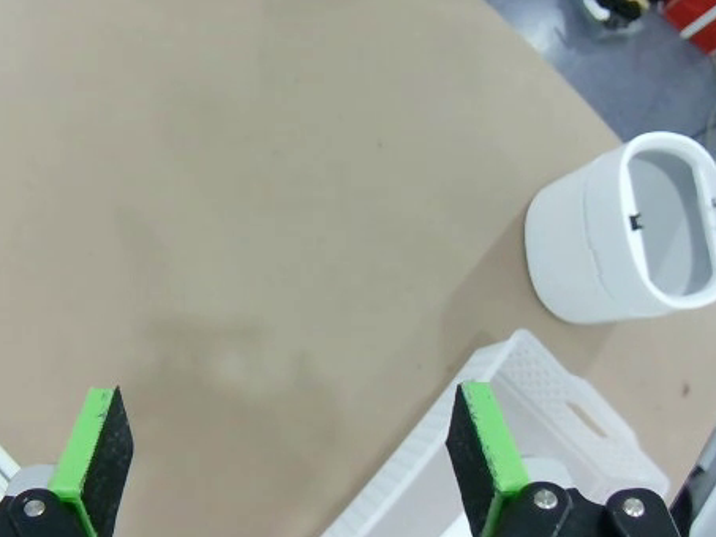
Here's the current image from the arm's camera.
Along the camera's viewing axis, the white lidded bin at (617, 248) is 37.9 cm out.
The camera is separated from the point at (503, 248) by 49.1 cm.
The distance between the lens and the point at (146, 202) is 41.8 cm.
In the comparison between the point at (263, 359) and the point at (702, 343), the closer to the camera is the point at (263, 359).
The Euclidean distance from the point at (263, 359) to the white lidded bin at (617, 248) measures 27.0 cm.
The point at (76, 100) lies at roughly 41.4 cm from the camera.
